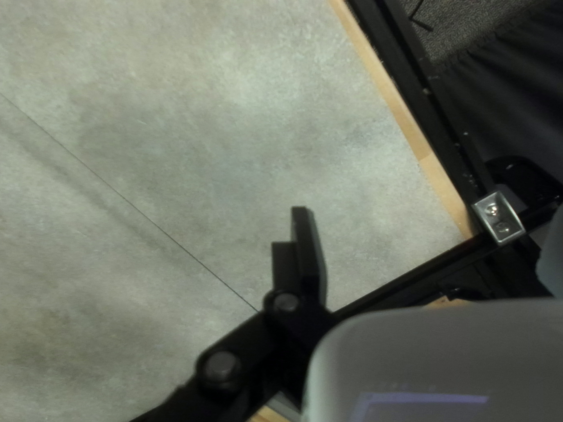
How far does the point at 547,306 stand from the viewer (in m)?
0.082

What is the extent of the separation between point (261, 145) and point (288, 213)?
53 mm

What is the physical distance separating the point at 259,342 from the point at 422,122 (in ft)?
0.643

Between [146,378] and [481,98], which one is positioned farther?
[481,98]

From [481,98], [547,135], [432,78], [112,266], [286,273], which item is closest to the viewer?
[286,273]

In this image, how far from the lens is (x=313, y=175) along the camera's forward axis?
26.6 cm

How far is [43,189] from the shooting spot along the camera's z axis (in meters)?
0.260

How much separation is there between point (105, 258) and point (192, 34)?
6.52 inches

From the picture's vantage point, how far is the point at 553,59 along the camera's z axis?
0.804m

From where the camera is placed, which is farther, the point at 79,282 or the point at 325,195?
the point at 79,282

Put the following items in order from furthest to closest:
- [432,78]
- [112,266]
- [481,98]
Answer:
[481,98]
[112,266]
[432,78]

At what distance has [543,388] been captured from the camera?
66 millimetres

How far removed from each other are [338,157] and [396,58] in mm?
64

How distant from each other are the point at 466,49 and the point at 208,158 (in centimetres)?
97.9

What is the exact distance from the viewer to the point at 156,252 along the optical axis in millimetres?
293

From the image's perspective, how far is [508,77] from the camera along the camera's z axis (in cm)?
86.3

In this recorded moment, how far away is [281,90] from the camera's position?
9.21 inches

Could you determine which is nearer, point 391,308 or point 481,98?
point 391,308

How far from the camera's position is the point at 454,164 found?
27.1 centimetres

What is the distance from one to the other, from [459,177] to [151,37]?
203 millimetres

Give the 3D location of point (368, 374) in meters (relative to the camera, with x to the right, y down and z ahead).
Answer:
(0.015, 0.027, 0.071)

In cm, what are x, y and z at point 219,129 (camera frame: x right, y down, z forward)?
(-3.6, -4.7, 24.5)

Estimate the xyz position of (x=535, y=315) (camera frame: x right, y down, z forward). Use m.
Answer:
(0.048, 0.020, 0.080)
